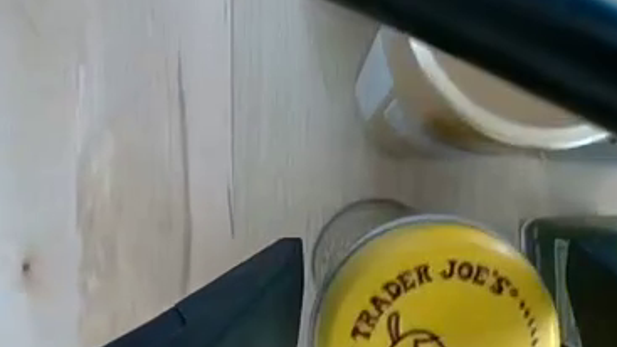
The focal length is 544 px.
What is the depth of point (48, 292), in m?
0.234
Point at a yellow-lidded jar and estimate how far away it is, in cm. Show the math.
Pixel: (436, 339)
Edge pixels: (312, 333), (558, 333)
Size in the image = 558 - 312 = 246 px
Actual size ≈ 4.6 cm
Depth = focal length × actual size / size in the image = 544 × 4.6 / 246 = 10.2 cm
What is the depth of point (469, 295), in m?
0.099
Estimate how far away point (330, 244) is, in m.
0.208
